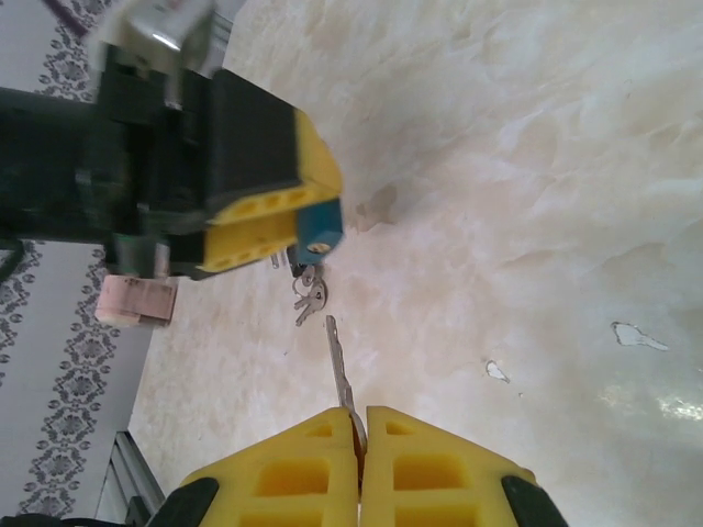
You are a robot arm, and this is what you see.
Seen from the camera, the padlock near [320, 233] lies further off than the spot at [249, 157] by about 37 mm.
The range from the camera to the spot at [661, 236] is 137 mm.
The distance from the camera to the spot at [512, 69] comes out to 205 mm.
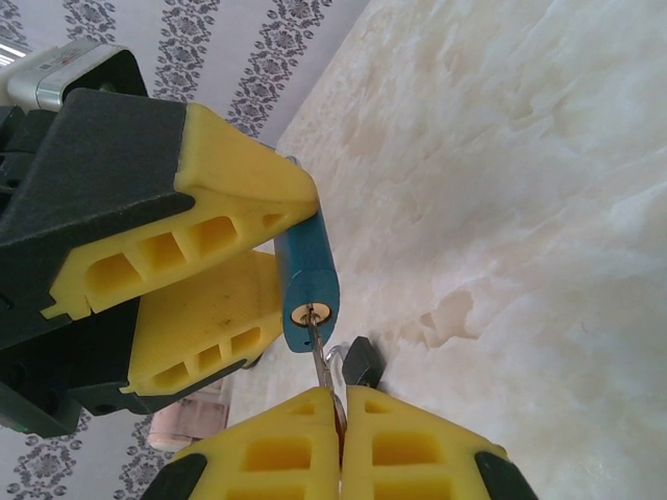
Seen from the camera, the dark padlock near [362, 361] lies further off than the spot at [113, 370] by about 134 mm.
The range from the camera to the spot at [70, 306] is 88 mm.
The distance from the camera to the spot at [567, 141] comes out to 172 mm.
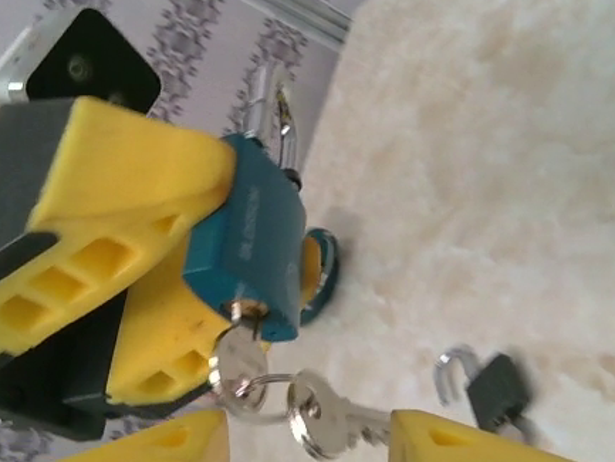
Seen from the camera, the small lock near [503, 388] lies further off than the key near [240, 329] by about 153 mm.
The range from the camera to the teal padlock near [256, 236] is 116 mm.
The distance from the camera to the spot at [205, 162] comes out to 114 mm.
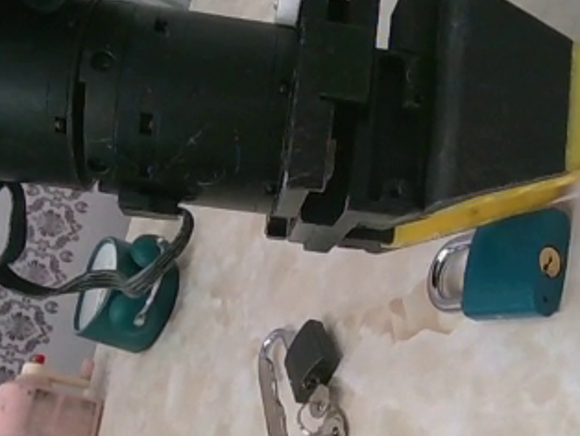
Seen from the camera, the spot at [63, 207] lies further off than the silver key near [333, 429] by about 506 mm.
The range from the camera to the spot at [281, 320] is 412 mm.
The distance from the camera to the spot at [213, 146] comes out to 197 mm.
